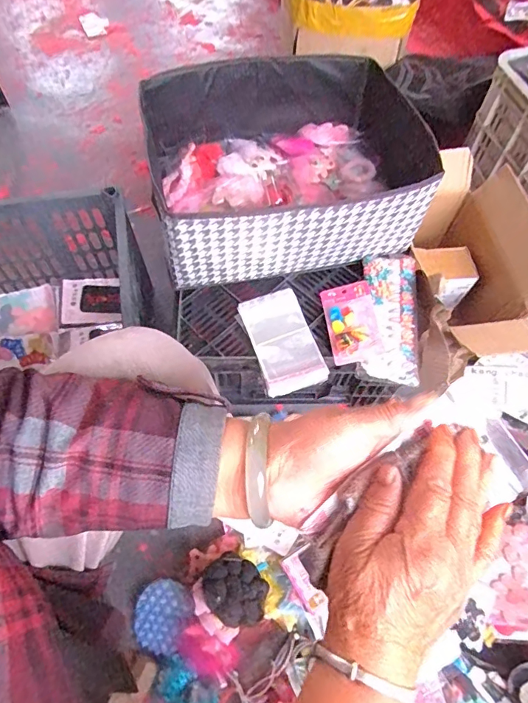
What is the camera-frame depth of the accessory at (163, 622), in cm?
68.5
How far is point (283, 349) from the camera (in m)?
0.70
